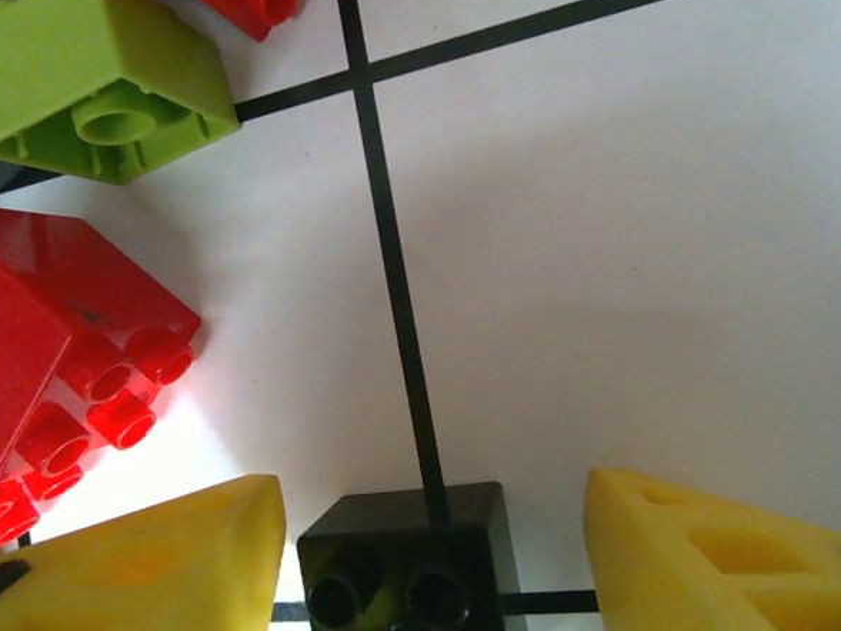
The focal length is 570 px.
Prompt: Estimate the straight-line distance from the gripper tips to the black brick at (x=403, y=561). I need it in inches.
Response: 0.4 inches

